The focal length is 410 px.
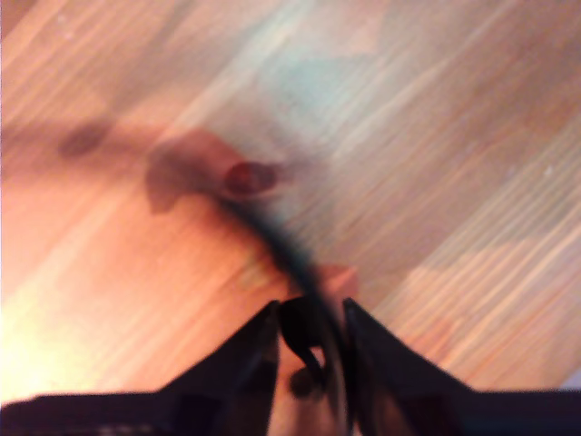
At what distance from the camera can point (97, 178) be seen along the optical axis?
0.415 feet

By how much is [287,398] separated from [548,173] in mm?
124

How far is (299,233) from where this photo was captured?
139 mm

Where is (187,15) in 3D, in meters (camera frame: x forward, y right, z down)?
(0.119, -0.032, -0.060)

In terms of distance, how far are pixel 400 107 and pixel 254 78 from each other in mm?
48

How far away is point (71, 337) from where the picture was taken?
0.14 m

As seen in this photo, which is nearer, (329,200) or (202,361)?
(202,361)

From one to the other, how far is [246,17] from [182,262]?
79 mm

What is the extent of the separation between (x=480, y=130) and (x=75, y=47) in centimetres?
12.8

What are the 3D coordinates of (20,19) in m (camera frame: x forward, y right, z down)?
(0.114, -0.077, -0.057)

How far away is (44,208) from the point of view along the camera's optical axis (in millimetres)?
127

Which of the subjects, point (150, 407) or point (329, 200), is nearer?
point (150, 407)

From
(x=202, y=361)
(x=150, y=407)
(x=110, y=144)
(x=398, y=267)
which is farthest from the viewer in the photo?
(x=398, y=267)

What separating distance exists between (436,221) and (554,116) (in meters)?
0.05

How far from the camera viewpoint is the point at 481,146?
0.14m

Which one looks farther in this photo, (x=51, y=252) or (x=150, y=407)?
(x=51, y=252)

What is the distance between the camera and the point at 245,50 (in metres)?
0.12

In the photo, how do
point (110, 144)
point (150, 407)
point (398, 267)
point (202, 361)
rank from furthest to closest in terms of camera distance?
point (398, 267) → point (110, 144) → point (202, 361) → point (150, 407)

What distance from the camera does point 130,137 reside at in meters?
0.12

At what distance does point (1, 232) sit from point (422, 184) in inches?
5.35

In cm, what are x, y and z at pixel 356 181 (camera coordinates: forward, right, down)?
(13.8, 2.0, -1.4)

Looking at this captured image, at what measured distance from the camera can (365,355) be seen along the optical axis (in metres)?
0.10

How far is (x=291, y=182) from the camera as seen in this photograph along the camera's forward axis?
135mm
